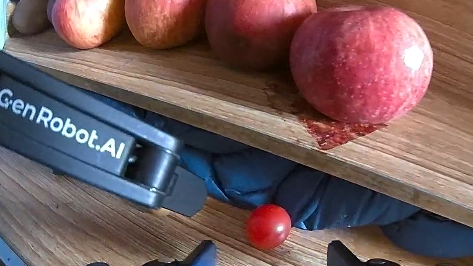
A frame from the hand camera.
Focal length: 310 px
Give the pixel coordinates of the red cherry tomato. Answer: (269, 232)
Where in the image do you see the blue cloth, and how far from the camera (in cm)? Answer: (309, 193), 18 centimeters
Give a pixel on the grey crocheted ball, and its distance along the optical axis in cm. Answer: Grey crocheted ball not found
